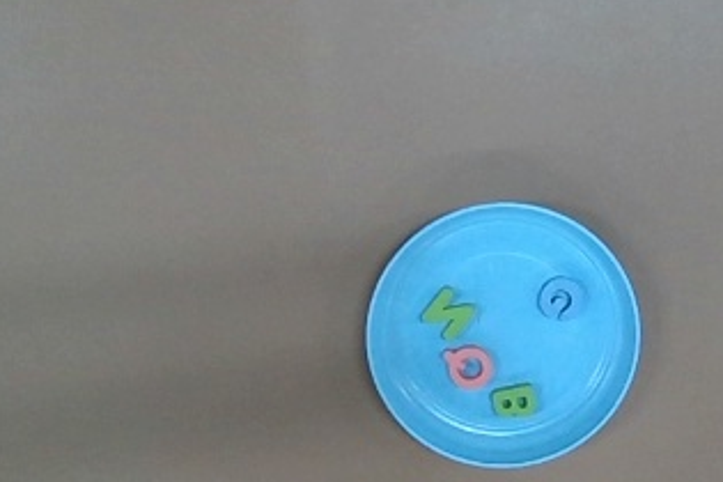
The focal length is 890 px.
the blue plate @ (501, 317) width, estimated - 20 cm
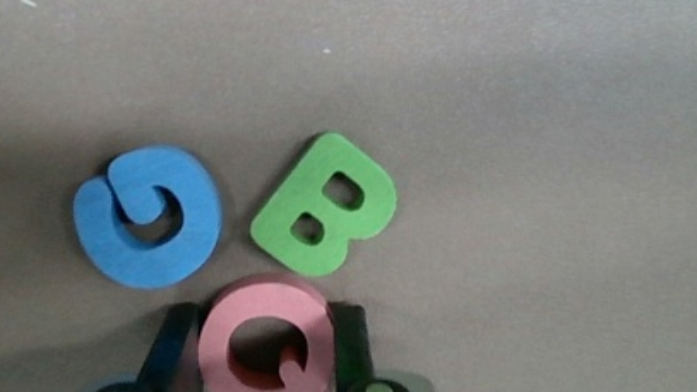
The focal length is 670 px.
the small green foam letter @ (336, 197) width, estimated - 3 cm
